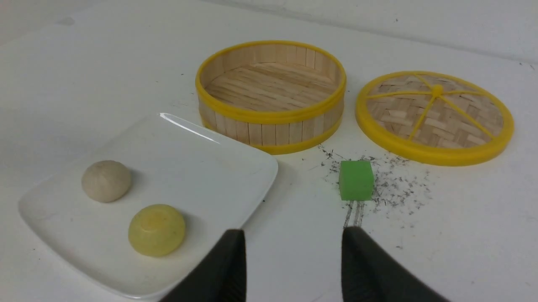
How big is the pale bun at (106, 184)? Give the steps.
Physical size ~ 4.6 cm
Edge pixels: (106, 160), (106, 202)
Apparent size = 202 - 160 = 42 px
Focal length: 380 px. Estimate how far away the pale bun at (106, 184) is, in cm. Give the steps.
Depth = focal length * physical size / apparent size = 380 * 4.6 / 42 = 41.6 cm
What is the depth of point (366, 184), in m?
0.398
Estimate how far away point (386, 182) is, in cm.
42.9
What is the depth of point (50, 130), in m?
0.523
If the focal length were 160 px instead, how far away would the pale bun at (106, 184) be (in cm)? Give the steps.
Depth = focal length * physical size / apparent size = 160 * 4.6 / 42 = 17.5 cm
